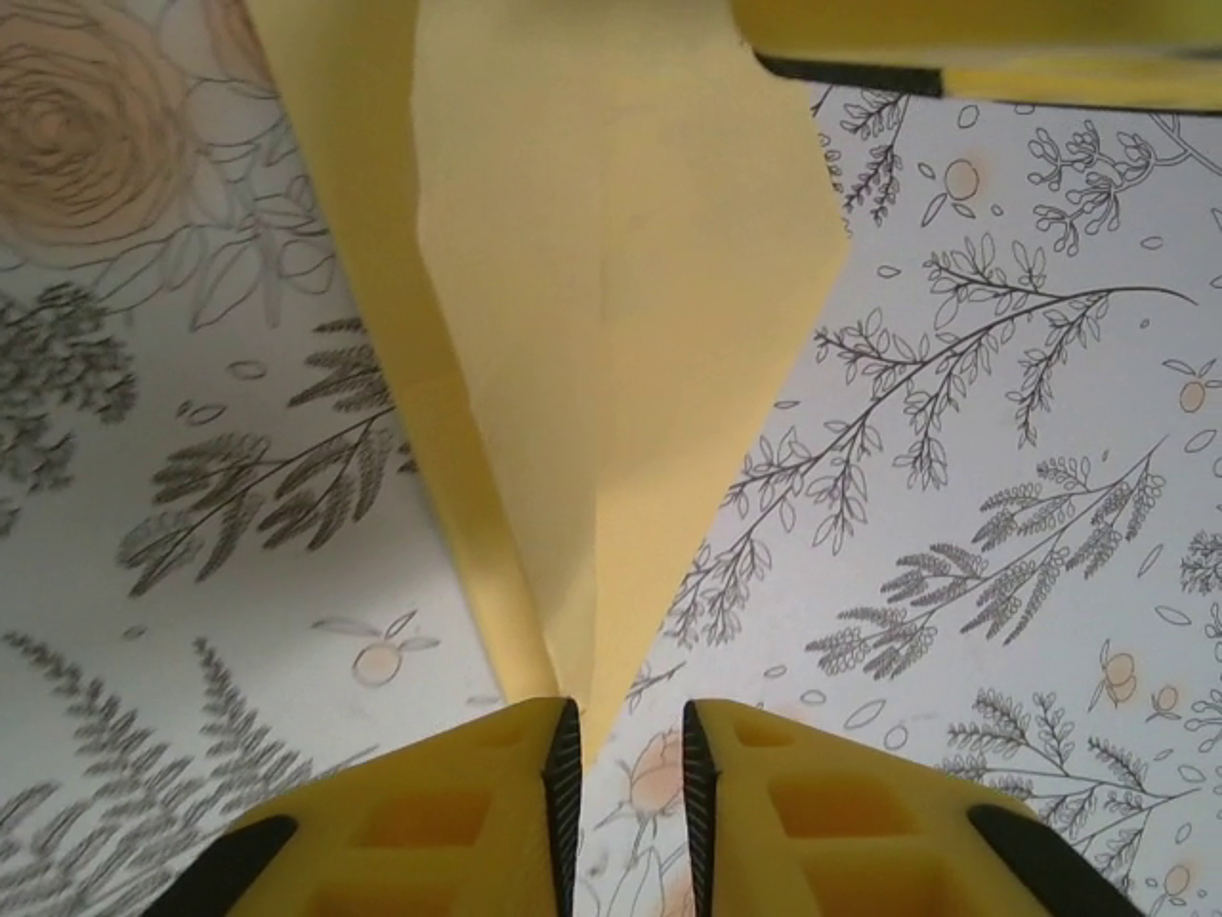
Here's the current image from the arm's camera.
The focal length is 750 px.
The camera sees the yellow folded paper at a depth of 0.143 m.
